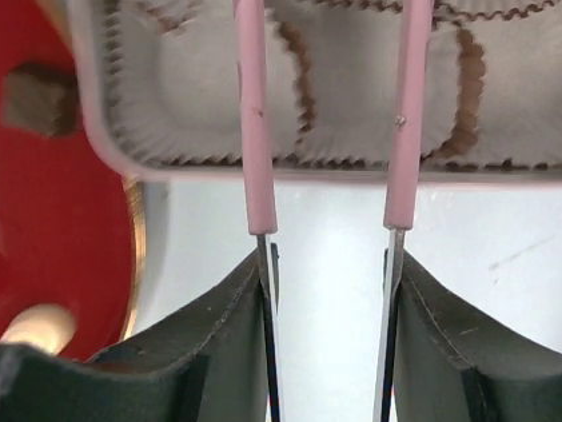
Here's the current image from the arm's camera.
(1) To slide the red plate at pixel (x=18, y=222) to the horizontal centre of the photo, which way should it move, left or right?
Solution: Right.
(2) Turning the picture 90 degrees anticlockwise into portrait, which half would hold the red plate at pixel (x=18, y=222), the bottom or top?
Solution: Bottom.
